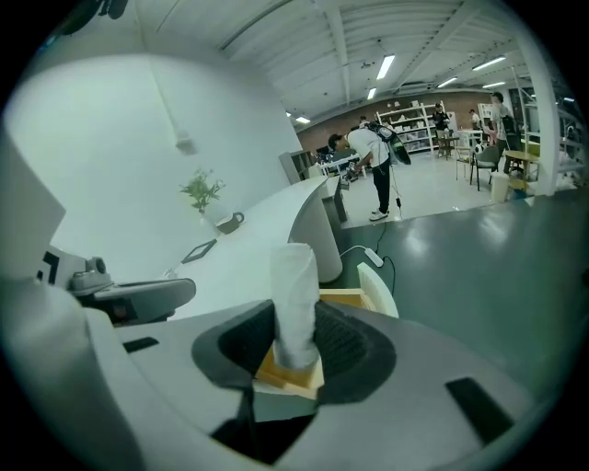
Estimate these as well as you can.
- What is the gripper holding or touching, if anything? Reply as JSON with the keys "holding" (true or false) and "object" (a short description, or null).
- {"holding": true, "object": "white cylindrical roll"}
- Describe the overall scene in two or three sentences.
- This is a wide fisheye view of a large indoor workspace with white walls, bright ceiling lights and a pale floor. A white curved surface with a plant on it is nearby, next to a dark green surface. Several people, chairs and shelves can be seen in the background, including one person bending over.
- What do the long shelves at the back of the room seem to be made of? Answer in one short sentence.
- The shelves seem to be made of metal.
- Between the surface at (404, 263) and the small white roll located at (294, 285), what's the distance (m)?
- Around 1.11 metres.
